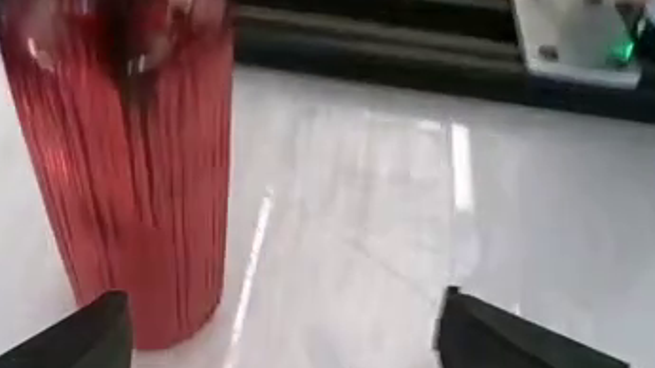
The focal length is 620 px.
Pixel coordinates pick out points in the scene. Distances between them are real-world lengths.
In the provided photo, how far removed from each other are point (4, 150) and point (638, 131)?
11.15 inches

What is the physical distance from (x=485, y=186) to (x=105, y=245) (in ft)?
0.548

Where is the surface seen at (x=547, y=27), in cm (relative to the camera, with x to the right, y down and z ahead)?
(10.3, -7.5, 31.7)

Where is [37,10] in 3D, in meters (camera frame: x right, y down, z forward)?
(-0.058, -0.035, 0.116)

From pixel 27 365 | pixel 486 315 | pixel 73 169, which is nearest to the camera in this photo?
pixel 27 365

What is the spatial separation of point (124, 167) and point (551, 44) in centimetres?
23.5

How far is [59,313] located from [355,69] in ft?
0.580

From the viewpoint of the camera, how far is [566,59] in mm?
301

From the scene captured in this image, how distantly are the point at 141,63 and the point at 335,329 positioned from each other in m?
0.123

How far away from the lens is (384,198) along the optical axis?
0.836ft

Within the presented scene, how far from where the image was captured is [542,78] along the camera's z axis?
29.6 cm

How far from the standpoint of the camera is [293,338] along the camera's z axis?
0.206 meters

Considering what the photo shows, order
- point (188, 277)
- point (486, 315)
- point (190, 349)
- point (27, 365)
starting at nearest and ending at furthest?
1. point (27, 365)
2. point (486, 315)
3. point (188, 277)
4. point (190, 349)

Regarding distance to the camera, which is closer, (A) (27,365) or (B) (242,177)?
(A) (27,365)

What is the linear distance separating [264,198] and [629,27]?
0.205 meters

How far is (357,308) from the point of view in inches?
8.57

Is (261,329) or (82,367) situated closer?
(82,367)

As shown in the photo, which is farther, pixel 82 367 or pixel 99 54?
pixel 99 54

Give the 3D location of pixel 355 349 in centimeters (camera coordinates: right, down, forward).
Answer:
(0.9, 5.6, 20.7)

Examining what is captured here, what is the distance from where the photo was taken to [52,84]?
120mm

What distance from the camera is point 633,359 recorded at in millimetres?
222

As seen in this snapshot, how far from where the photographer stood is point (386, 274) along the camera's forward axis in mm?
230

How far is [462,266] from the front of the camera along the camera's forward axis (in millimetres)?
237
